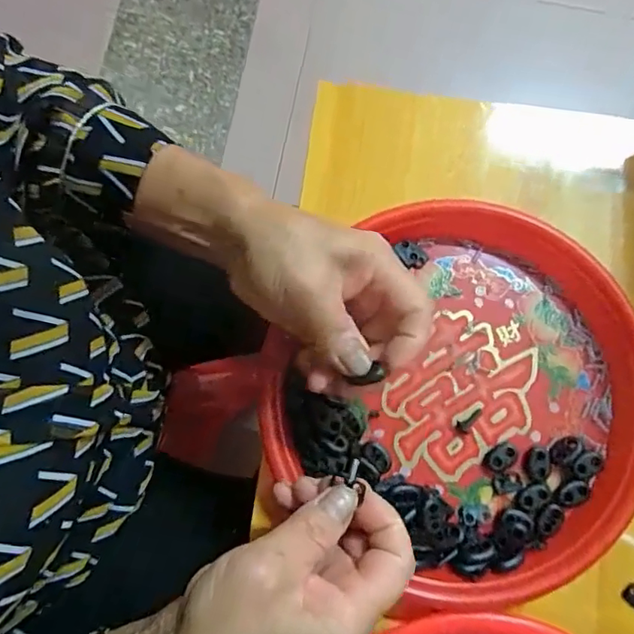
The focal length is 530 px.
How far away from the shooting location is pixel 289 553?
0.23 metres

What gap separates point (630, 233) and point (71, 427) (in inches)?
16.77

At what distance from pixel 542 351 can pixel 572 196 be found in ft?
0.52

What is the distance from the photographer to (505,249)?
35.2cm

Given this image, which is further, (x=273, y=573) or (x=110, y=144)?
(x=110, y=144)

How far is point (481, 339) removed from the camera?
34.6 cm

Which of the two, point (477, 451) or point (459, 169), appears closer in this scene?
point (477, 451)

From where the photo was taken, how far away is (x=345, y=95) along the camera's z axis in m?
0.39

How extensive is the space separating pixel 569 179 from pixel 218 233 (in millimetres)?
294

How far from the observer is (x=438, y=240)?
0.36m

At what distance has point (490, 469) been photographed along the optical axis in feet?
1.10

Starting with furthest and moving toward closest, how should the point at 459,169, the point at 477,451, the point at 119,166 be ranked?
1. the point at 459,169
2. the point at 477,451
3. the point at 119,166

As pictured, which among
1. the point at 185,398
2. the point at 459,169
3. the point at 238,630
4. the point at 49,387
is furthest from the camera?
the point at 185,398

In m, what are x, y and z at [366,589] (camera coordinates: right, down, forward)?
(0.021, 0.116, 0.229)

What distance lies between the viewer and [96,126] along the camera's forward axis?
0.30 meters

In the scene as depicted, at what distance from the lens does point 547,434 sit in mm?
335

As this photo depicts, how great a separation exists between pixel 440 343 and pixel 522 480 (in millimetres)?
98

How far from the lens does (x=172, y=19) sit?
96.9cm

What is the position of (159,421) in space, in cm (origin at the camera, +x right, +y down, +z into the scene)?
(-12.1, 8.0, 41.5)

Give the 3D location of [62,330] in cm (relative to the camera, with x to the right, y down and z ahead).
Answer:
(-11.9, 0.6, 25.4)

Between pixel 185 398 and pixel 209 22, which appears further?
pixel 209 22

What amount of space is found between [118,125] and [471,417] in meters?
0.28

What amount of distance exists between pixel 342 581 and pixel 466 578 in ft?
0.37
